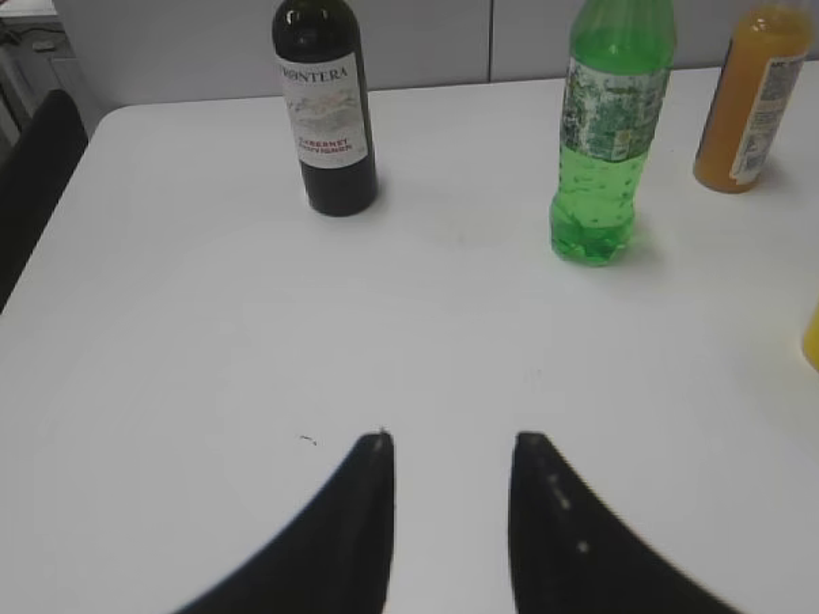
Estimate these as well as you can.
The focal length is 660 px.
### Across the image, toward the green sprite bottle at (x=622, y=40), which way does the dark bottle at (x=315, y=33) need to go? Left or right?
right

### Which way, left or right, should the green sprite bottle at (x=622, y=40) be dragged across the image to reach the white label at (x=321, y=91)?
left

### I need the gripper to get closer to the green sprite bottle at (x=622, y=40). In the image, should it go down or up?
up

